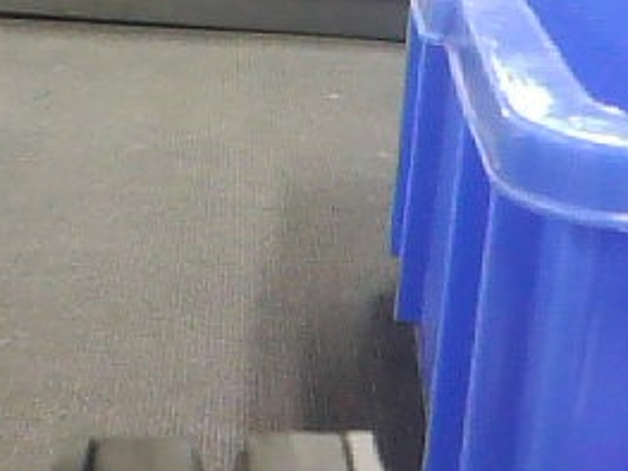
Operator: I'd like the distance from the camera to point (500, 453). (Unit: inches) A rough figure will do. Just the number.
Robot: 10
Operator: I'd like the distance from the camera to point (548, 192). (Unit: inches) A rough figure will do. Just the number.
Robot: 8
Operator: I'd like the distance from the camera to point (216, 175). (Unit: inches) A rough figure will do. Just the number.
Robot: 26
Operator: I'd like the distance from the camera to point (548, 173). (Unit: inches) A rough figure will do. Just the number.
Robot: 8
